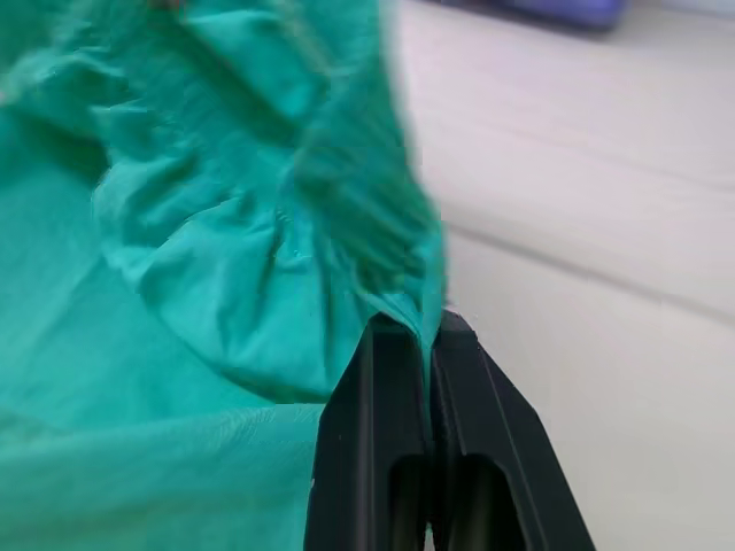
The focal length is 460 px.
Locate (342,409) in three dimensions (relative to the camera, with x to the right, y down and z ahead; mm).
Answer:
(-3, 19, 65)

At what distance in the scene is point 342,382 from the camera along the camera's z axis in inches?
2.70

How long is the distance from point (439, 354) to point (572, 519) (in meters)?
0.028

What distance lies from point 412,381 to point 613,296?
155 mm

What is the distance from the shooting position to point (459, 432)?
6.1cm

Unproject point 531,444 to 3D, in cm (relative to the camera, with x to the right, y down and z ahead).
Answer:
(2.3, 2.3, 6.1)

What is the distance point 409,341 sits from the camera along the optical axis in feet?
0.240

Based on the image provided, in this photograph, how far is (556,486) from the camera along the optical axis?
0.057 metres

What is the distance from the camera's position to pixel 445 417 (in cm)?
6.4

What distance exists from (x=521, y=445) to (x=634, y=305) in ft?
0.505

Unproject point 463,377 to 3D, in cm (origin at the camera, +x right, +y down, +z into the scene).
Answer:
(1.5, 1.5, 6.8)

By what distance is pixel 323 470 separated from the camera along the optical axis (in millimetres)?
58

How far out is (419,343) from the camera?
73 millimetres

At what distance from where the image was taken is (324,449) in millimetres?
61

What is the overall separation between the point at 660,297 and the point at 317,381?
0.533 ft

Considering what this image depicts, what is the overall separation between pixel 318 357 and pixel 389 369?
0.136 feet

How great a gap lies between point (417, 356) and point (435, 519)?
2.4cm

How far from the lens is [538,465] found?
5.9cm
